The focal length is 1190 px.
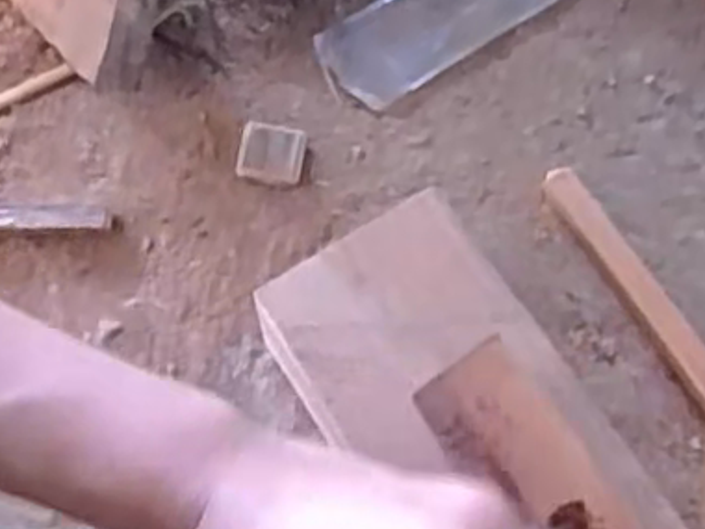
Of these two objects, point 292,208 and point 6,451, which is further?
point 292,208

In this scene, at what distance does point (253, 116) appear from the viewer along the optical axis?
0.626 metres

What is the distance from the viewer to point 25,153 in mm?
622

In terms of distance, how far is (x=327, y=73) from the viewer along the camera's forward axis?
63.7cm

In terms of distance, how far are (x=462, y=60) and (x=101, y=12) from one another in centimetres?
19.3

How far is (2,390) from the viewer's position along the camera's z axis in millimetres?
307

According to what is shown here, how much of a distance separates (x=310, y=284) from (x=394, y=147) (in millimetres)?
131

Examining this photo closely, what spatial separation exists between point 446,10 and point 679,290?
19.5 centimetres

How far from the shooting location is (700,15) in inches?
25.40

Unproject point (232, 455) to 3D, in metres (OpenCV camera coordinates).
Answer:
(-0.032, 0.051, 0.322)

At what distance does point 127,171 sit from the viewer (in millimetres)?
620

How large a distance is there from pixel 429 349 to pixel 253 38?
0.746 ft

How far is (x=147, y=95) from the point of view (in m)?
0.630

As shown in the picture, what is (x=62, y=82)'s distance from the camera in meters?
0.631

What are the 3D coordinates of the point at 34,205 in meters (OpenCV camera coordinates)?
(-0.163, -0.030, 0.603)

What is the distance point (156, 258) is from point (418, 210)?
0.492ft

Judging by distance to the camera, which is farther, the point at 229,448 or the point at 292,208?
the point at 292,208

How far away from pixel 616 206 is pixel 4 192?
12.48 inches

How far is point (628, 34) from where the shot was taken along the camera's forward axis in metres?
0.640

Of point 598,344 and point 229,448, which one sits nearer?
point 229,448

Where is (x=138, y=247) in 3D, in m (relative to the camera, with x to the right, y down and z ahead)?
(-0.109, -0.009, 0.606)
